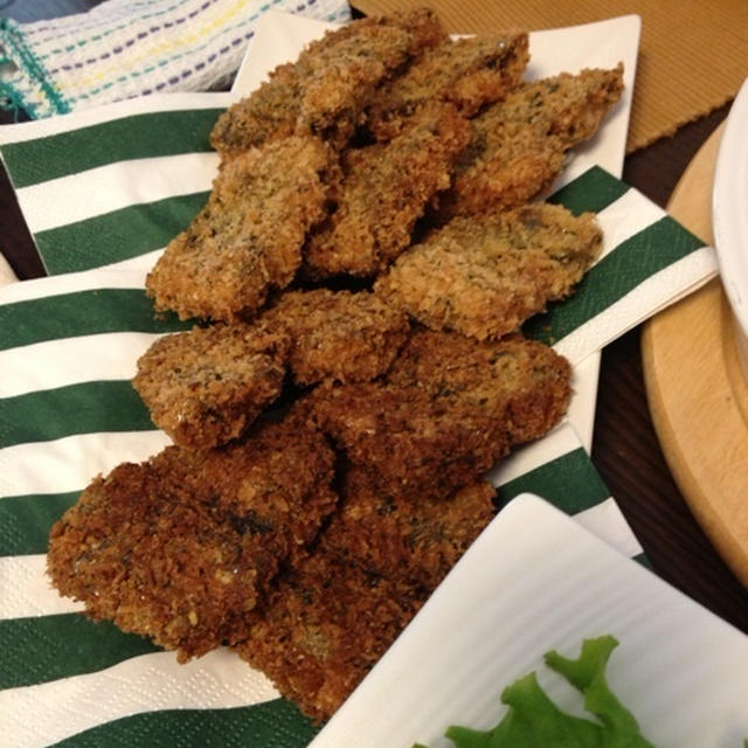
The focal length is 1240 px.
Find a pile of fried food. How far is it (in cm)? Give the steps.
Pixel: (340, 354)
Edge pixels: (200, 652), (486, 39)
Span in the image = sqrt((486 - 200)^2 + (652 - 39)^2) = 676 px
True span: about 26.0 cm
Distance from the camera = focal length * true span / span in the image = 1240 * 26.0 / 676 = 47.7 cm
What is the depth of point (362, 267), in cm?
50.0
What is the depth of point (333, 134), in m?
0.525
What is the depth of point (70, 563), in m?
0.428
